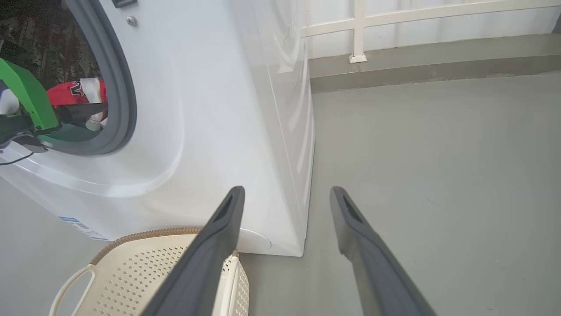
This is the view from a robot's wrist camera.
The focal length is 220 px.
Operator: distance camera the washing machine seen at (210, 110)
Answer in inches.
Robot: Maybe 7.9 in.
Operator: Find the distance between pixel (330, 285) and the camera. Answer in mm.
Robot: The depth is 374 mm.
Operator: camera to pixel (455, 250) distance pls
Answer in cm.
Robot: Its depth is about 37.0 cm.
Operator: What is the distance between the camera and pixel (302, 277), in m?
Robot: About 0.394 m from the camera.
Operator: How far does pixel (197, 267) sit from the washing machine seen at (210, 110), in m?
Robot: It comes to 0.163 m.
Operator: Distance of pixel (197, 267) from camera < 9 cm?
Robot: yes
